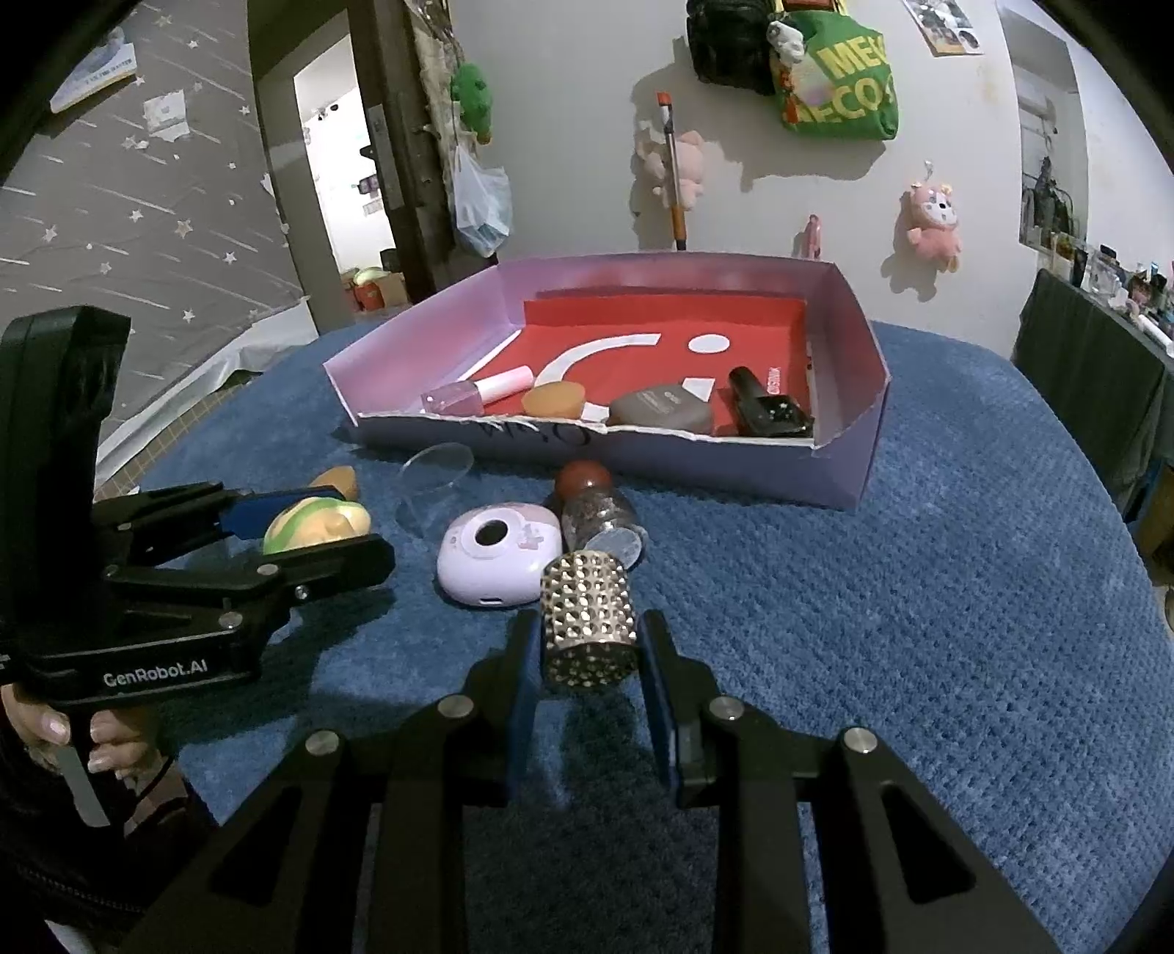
Question: Is the studded silver cylinder near 588,621's width under 0.4 in?
Answer: No

Question: For the studded silver cylinder near 588,621 and the wide shallow box, whose distance to the camera is larger?
Answer: The wide shallow box

